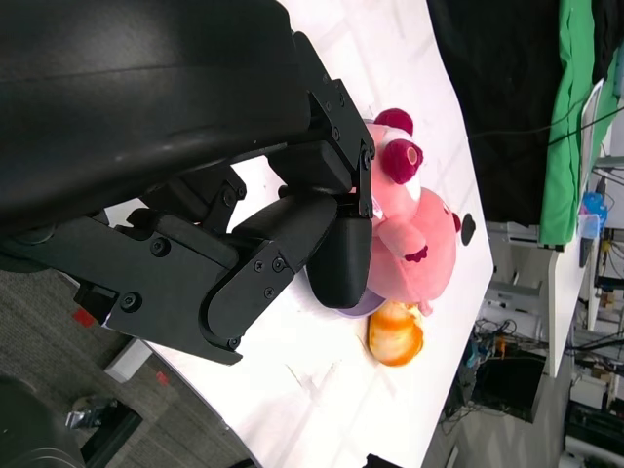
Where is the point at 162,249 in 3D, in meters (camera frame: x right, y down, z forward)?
(-0.034, 0.003, 0.084)

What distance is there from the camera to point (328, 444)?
1.458ft

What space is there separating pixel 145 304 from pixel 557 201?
1.094m

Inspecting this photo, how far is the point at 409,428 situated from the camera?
61.6cm

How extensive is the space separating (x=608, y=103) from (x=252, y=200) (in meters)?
1.366

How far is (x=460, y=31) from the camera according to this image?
2.623 ft

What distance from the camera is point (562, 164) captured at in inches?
35.47

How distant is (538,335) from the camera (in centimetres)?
265.9

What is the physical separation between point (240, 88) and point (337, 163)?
6.4 centimetres

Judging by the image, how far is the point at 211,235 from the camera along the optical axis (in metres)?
0.094

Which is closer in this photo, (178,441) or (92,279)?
(92,279)

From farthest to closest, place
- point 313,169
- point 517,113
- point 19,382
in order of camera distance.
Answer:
point 517,113, point 19,382, point 313,169

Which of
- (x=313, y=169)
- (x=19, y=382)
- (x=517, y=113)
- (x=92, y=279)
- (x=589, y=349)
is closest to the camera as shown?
(x=92, y=279)

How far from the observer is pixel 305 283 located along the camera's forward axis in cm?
38.7

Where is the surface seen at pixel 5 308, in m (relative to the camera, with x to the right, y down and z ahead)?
(-0.663, 0.159, 0.813)

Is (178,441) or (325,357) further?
(178,441)

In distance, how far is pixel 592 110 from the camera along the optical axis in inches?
39.16

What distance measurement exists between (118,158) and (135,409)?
3.946 feet

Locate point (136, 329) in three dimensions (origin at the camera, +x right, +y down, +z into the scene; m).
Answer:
(-0.037, 0.019, 0.079)

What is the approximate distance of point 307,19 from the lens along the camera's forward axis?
1.158 feet

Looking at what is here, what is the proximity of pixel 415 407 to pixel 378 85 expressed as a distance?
49.8 centimetres

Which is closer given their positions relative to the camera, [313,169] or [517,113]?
[313,169]

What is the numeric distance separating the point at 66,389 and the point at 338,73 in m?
0.972
